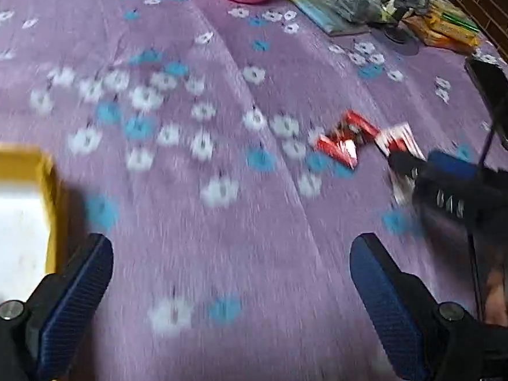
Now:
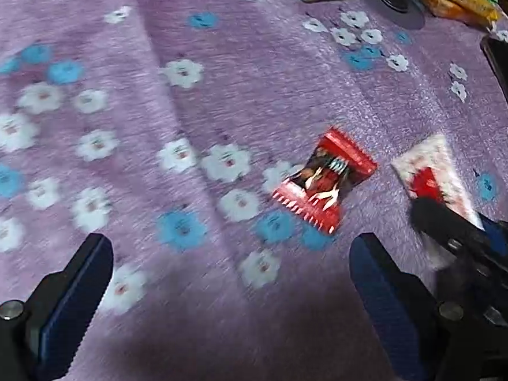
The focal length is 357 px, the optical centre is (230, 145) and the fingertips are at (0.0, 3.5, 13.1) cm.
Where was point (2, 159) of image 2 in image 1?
[138, 115]
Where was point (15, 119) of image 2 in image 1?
[147, 91]
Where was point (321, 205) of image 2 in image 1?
[345, 149]
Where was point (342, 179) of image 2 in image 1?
[357, 135]
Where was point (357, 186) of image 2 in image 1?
[367, 144]
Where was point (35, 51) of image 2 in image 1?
[152, 54]
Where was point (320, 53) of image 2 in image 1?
[341, 66]
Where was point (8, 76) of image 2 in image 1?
[138, 65]
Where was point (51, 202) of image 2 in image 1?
[174, 142]
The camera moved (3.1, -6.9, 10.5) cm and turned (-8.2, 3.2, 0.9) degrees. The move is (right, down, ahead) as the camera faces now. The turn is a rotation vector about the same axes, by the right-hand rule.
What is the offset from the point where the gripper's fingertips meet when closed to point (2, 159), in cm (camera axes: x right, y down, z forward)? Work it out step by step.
In image 1: (138, 115)
Lens distortion: too large to triangulate
Depth: about 15.9 cm
Right of the camera: about -12.0 cm
Down from the camera: about 0.7 cm
From the fingertips = (right, down, depth) - fingertips = (-12.0, 0.7, 15.9) - (0.0, 3.5, 13.1) = (-12.0, -2.8, 2.8) cm
If I closed now, would that point be between the fingertips? no
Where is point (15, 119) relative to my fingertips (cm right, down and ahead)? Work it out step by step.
In image 1: (147, 91)
Lens distortion: too large to triangulate
Depth: about 16.4 cm
Right of the camera: about -11.4 cm
Down from the camera: about -1.4 cm
From the fingertips = (right, down, depth) - fingertips = (-11.4, -1.4, 16.4) - (0.0, 3.5, 13.1) = (-11.4, -4.9, 3.3) cm
If I closed now, would that point be between the fingertips? no
